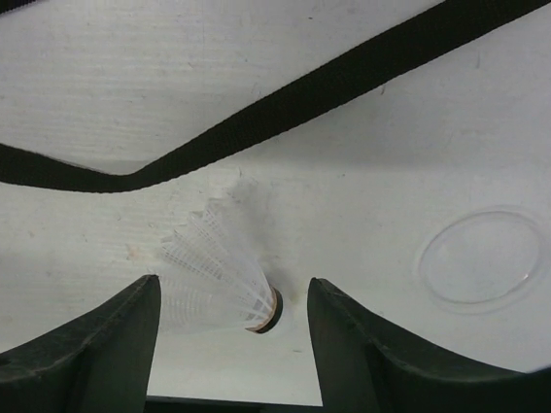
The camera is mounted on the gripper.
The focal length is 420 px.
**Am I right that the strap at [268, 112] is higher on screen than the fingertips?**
Yep.

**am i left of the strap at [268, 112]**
Yep.

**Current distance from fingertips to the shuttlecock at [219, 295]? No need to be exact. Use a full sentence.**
Distance from the claw tips to the shuttlecock at [219, 295] is estimated at 9 centimetres.

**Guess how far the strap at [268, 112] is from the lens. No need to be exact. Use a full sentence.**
Looking through the camera, the strap at [268, 112] is about 18 centimetres away.

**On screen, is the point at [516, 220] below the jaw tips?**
Nope.

